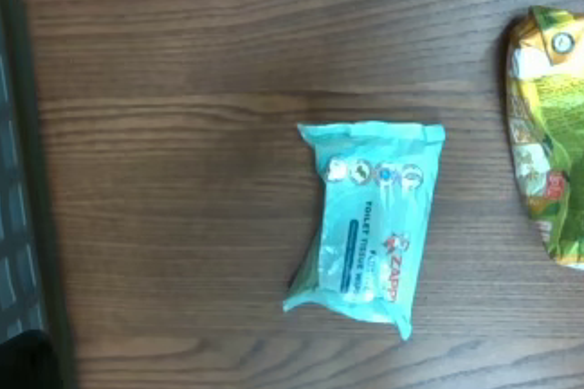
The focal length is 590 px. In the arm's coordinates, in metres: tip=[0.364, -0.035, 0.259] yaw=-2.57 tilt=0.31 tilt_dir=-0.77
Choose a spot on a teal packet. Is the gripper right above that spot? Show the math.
Teal packet: at (377, 157)
Where the gripper would land: (385, 151)
Offset right in the image ≈ -0.004 m
Offset up in the image ≈ -0.003 m
Image right, in the arm's axes = (cos(yaw), sin(yaw)) = (cos(-2.57), sin(-2.57)) = (-0.841, -0.541)
Image up, in the arm's axes = (-sin(yaw), cos(yaw)) = (0.541, -0.841)
Move = offset right × image right + offset up × image up = -0.004 × (-0.841, -0.541) + (-0.003) × (0.541, -0.841) = (0.002, 0.005) m
Target = tip + move = (0.364, -0.035) + (0.002, 0.005) = (0.366, -0.030) m
Distance to move = √(0.002² + 0.005²) = 0.005 m
Lined up (within 0.02 m)? 0.005 < 0.02, so yes
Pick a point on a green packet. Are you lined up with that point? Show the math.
Green packet: at (565, 76)
Where the gripper would land: (385, 151)
Offset right in the image ≈ 0.089 m
Offset up in the image ≈ 0.045 m
Image right, in the arm's axes = (cos(yaw), sin(yaw)) = (cos(-2.57), sin(-2.57)) = (-0.841, -0.541)
Image up, in the arm's axes = (-sin(yaw), cos(yaw)) = (0.541, -0.841)
Move = offset right × image right + offset up × image up = 0.089 × (-0.841, -0.541) + 0.045 × (0.541, -0.841) = (-0.051, -0.086) m
Target = tip + move = (0.364, -0.035) + (-0.051, -0.086) = (0.313, -0.121) m
Distance to move = √((-0.051)² + (-0.086)²) = 0.100 m
Lined up (within 0.02 m)? 0.100 ≥ 0.02, so no
